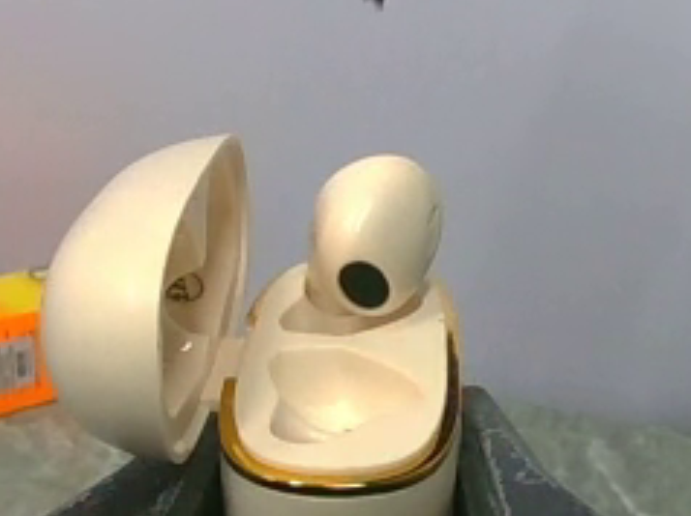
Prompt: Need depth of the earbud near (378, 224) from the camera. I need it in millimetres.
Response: Around 121 mm.

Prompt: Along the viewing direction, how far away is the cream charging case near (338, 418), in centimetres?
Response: I'd say 11 cm.

